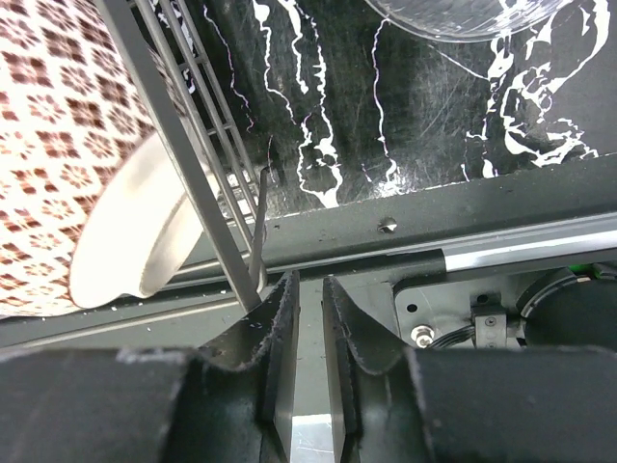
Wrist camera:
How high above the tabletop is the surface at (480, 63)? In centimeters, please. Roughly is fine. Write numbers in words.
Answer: Zero centimetres
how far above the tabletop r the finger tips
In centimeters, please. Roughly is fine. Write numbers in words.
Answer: Seven centimetres
